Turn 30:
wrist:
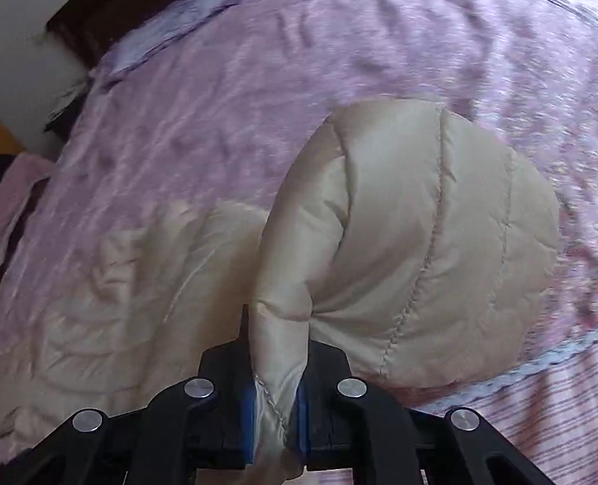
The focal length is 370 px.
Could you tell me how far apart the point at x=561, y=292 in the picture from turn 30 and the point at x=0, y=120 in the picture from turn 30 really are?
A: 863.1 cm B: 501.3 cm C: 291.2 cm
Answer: C
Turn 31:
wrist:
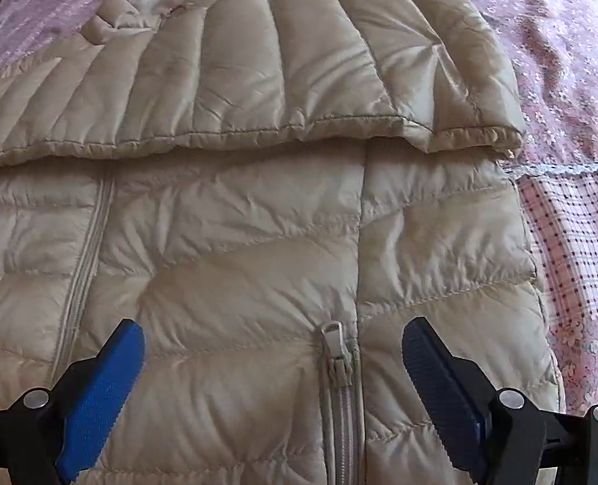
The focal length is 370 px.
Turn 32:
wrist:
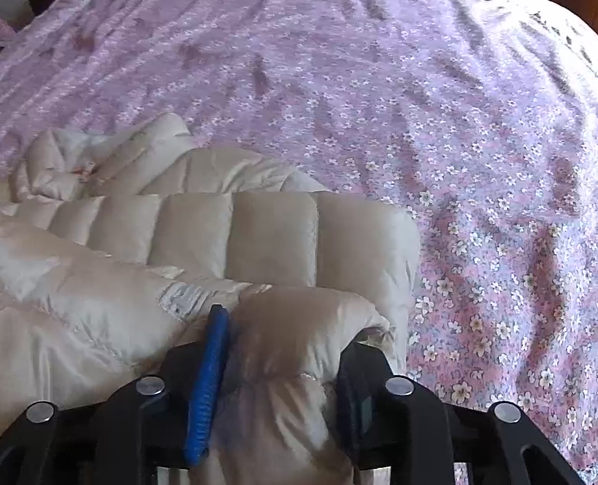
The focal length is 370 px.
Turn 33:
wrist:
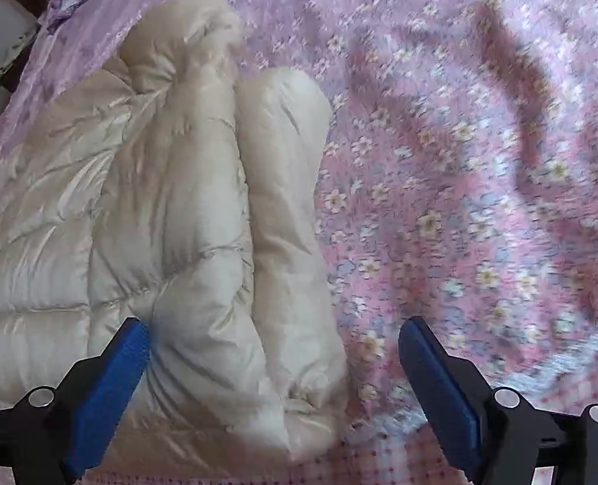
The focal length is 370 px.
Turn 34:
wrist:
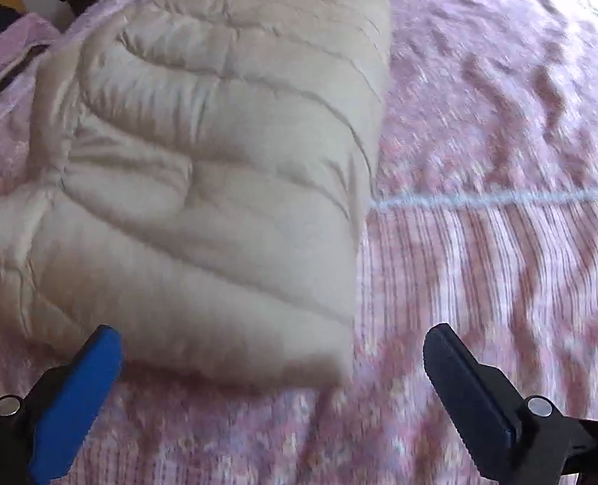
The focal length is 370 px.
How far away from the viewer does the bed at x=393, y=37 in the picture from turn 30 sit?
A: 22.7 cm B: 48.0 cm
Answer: B
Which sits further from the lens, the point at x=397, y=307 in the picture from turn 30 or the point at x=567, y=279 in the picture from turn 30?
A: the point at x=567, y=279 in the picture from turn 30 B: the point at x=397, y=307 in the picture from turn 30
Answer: A
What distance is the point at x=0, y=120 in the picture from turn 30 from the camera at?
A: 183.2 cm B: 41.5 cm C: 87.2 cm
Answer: A
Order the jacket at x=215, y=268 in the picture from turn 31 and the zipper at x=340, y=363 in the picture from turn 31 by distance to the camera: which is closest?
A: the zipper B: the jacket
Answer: A
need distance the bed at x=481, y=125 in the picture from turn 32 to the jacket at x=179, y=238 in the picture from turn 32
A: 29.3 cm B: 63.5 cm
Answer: A
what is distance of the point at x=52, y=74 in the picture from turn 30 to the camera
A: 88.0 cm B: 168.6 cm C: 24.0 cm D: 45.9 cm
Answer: B
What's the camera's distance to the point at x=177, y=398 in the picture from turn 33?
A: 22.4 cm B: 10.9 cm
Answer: B
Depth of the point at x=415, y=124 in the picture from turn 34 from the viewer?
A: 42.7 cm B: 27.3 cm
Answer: B
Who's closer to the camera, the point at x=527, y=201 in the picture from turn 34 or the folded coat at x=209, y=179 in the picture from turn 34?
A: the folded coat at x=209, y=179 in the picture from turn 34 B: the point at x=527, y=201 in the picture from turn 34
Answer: A
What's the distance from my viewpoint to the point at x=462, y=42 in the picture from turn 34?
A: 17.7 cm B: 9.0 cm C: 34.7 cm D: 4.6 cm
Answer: C
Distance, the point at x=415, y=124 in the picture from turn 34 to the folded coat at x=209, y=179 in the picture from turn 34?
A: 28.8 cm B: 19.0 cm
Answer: B
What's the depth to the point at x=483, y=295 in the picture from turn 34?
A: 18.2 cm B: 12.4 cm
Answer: A
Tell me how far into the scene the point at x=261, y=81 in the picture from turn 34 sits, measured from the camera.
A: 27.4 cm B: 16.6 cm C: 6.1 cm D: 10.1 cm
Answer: B
